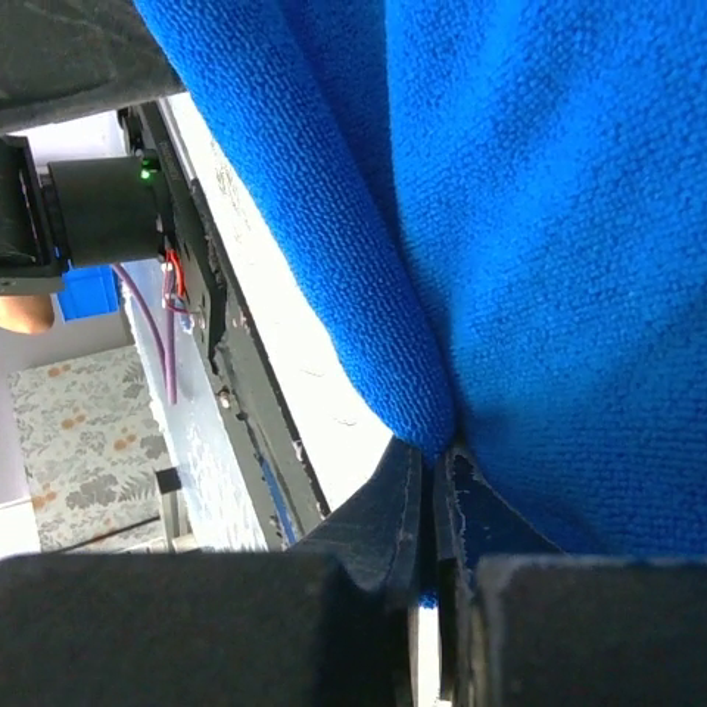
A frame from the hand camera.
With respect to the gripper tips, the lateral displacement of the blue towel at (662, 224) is 3 cm right.
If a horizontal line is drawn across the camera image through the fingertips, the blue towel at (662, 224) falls above it.
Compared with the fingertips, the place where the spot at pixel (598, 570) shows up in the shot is lower.
